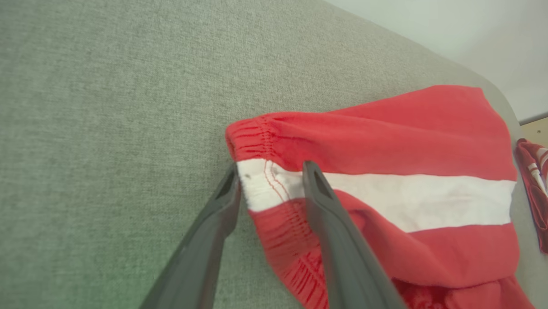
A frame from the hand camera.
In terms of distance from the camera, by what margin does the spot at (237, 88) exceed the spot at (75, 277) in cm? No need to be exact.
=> 7 cm farther.
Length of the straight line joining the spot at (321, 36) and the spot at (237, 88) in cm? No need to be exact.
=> roughly 13 cm
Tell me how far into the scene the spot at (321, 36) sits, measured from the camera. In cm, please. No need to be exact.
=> Looks like 22 cm.
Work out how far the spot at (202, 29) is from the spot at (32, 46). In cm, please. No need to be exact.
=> I'd say 9 cm.
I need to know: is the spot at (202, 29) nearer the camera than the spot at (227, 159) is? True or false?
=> false
